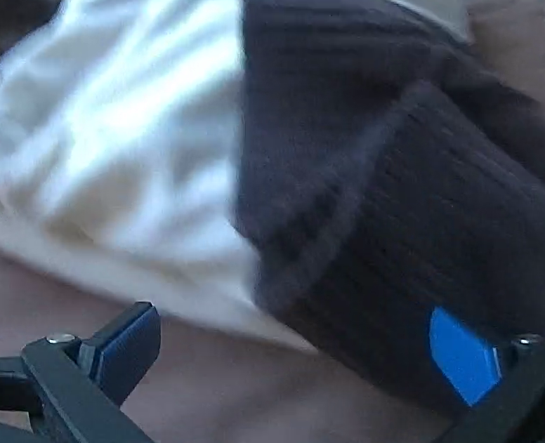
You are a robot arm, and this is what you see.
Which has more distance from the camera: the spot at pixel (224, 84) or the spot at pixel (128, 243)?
Ranking the spot at pixel (128, 243) and the spot at pixel (224, 84) by depth, the farther comes out as the spot at pixel (224, 84).
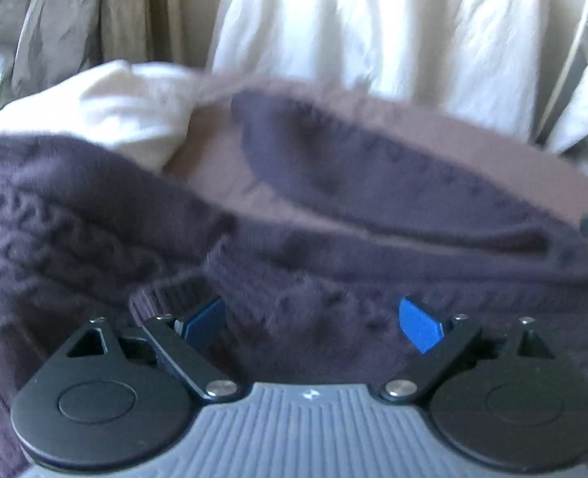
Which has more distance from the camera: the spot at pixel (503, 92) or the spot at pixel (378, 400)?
Ranking the spot at pixel (378, 400) and the spot at pixel (503, 92) by depth, the farther comes out as the spot at pixel (503, 92).
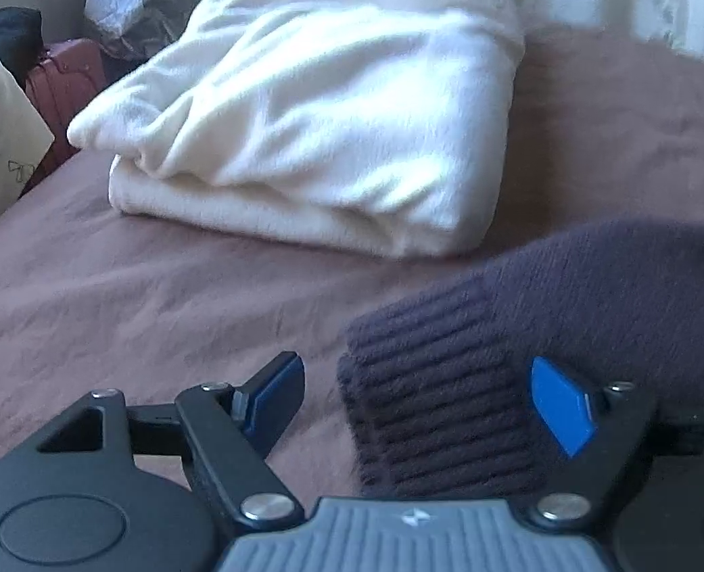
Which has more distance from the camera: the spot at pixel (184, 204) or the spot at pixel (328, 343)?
Ranking the spot at pixel (328, 343) and the spot at pixel (184, 204) by depth, the farther comes out as the spot at pixel (184, 204).
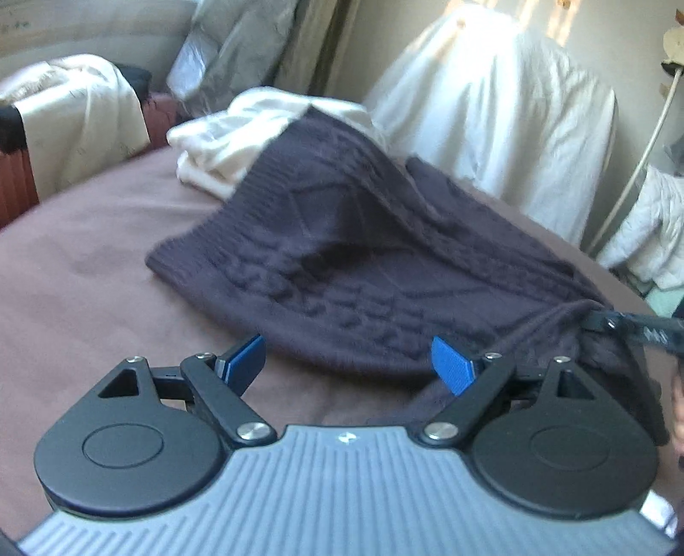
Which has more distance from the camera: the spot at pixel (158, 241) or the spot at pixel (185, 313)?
Ranking the spot at pixel (185, 313) and the spot at pixel (158, 241) by depth, the farther comes out as the spot at pixel (158, 241).
